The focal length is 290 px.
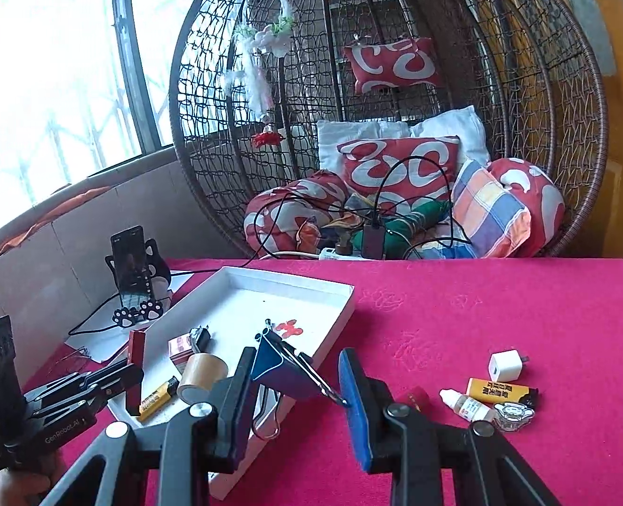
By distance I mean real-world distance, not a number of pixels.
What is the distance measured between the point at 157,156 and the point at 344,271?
0.634 meters

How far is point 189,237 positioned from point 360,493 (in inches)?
31.86

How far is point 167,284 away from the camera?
0.509 metres

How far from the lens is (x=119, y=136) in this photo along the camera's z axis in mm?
767

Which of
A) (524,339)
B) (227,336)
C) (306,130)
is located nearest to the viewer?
(524,339)

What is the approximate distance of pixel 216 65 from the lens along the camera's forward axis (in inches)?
26.06

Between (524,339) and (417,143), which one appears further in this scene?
(417,143)

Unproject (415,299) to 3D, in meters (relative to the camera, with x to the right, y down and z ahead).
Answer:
(0.146, 0.063, 0.384)

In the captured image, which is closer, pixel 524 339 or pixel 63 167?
pixel 524 339

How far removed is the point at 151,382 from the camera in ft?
1.059

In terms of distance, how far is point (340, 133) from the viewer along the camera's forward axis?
925 millimetres

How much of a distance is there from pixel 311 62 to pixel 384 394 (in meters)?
1.049

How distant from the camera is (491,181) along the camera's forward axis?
20.20 inches

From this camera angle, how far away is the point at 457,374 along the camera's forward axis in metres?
0.259

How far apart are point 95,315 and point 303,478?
0.570 metres

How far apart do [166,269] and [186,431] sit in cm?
51.1

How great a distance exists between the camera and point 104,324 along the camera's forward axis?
0.468 metres

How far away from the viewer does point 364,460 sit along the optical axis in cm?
6.3

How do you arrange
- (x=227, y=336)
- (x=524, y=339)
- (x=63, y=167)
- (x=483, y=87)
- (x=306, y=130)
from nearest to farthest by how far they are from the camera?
(x=524, y=339)
(x=227, y=336)
(x=63, y=167)
(x=483, y=87)
(x=306, y=130)

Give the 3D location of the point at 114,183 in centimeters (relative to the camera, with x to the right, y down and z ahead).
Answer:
(-49.3, -18.8, 59.5)

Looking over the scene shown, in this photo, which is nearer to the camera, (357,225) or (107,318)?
(107,318)

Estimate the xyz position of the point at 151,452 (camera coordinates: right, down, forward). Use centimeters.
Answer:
(-4.4, 5.5, 5.7)

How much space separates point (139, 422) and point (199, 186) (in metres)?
0.506
